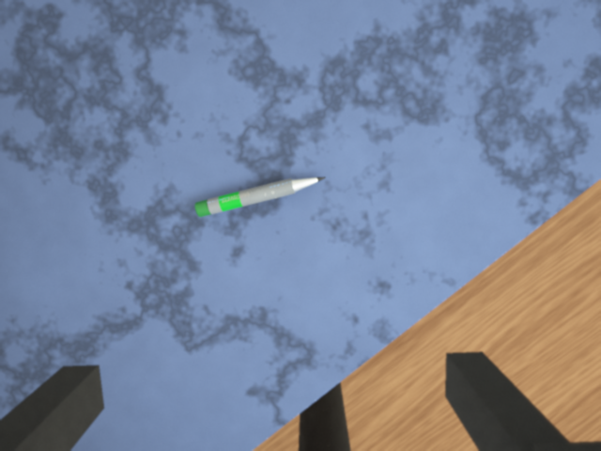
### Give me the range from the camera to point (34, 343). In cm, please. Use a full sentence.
The distance from the camera to point (34, 343) is 44.2 centimeters.

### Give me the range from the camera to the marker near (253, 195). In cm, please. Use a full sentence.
The marker near (253, 195) appears at a camera distance of 39.9 centimeters.

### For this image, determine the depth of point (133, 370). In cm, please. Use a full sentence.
From the viewpoint of this photo, point (133, 370) is 44.5 centimeters away.

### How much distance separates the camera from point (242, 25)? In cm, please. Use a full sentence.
Point (242, 25) sits 39.2 centimeters from the camera.

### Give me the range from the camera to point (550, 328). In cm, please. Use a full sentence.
Judging by eye, point (550, 328) is 114.8 centimeters from the camera.

